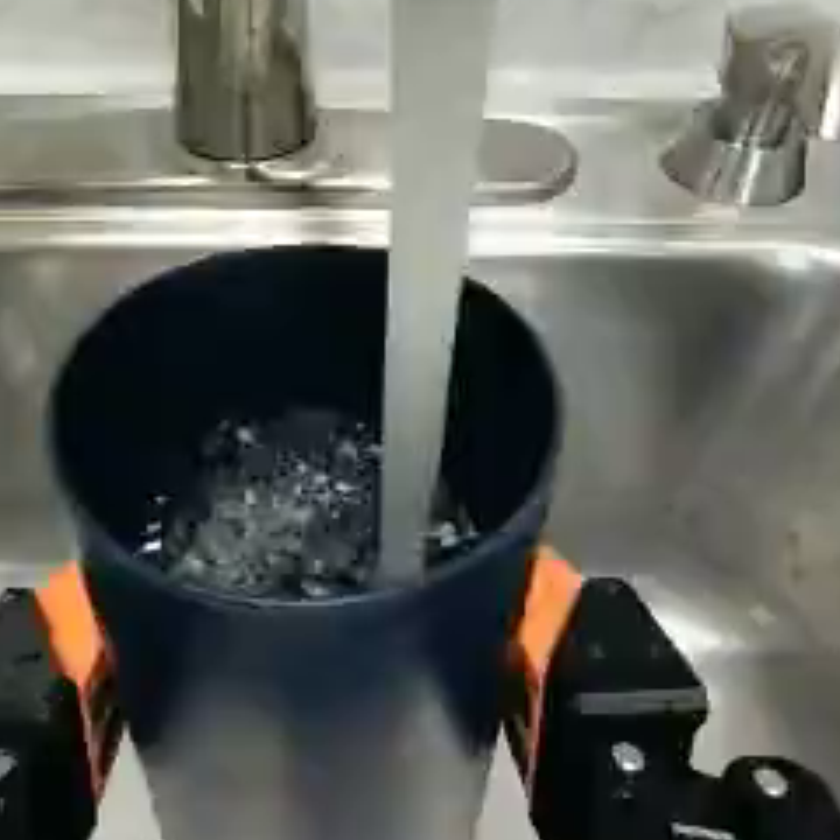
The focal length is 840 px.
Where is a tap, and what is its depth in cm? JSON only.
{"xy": [789, 82], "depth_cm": 28.4}
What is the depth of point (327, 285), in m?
0.136
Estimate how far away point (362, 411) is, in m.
0.148
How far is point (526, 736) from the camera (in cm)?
14.7
